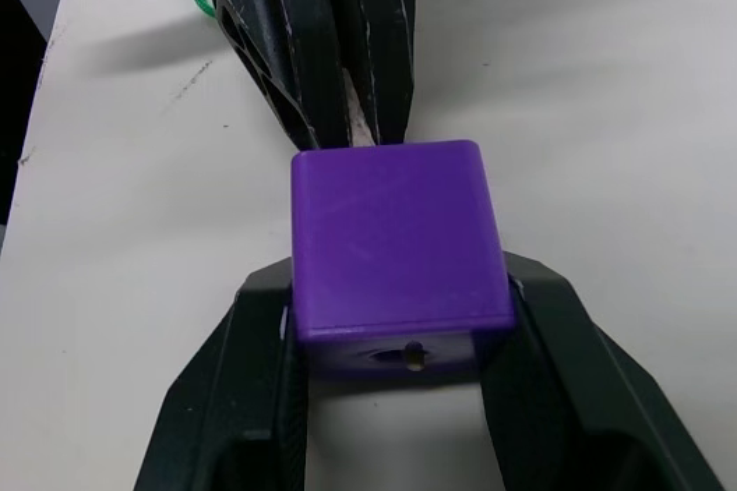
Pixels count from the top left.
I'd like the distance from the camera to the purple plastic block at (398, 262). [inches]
2.9

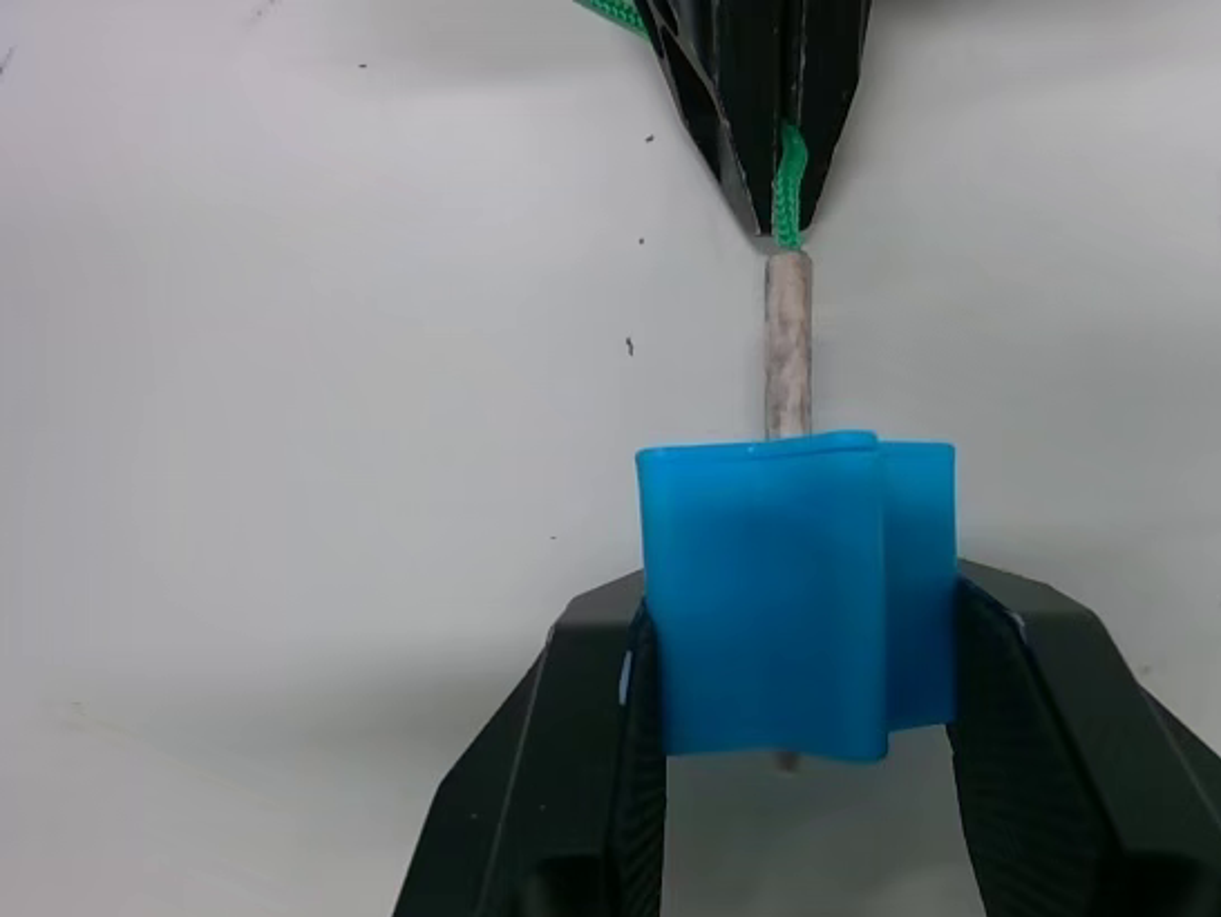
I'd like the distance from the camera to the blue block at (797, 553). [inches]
3.2

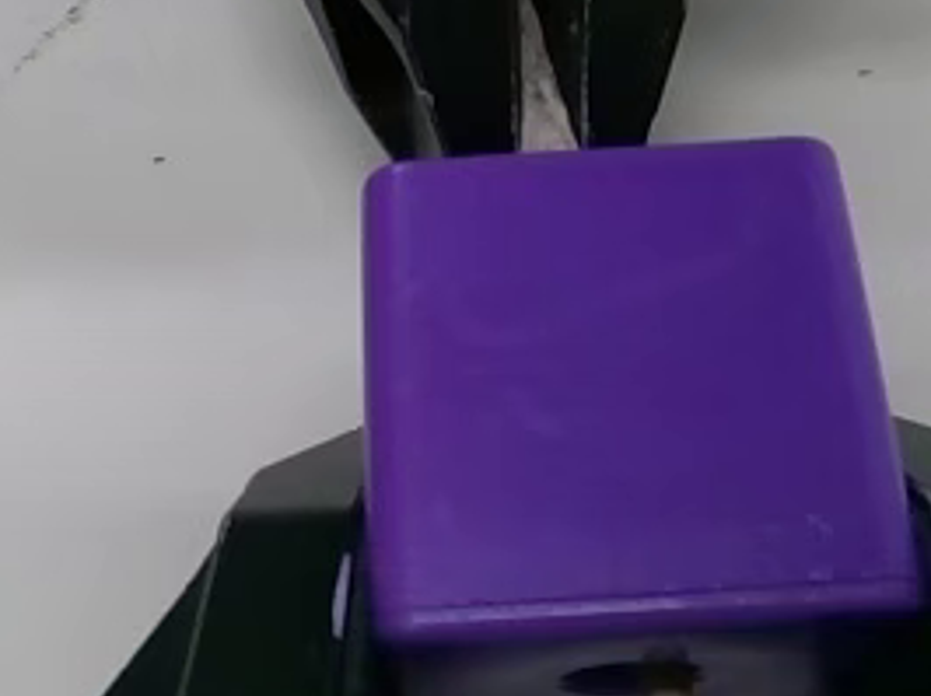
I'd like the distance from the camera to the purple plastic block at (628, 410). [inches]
2.9

